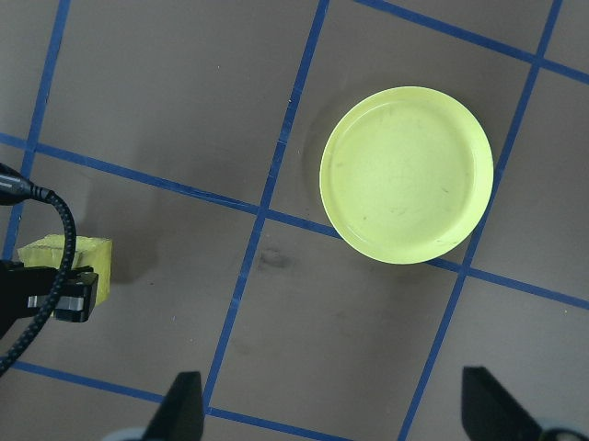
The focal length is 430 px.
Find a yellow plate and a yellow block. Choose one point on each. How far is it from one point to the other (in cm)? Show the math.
Yellow plate: at (406, 175), depth ≈ 45.6 cm
Yellow block: at (93, 250), depth ≈ 39.3 cm
Offset across the image ≈ 31.5 cm
Depth offset = 45.6 - 39.3 = 6.3 cm
Straight-line distance = √(offset across the image² + depth offset²) = √(31.5² + 6.3²) = 32.1 cm
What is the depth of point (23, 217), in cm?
44.1
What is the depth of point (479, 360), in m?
0.500
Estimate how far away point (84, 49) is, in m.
0.420
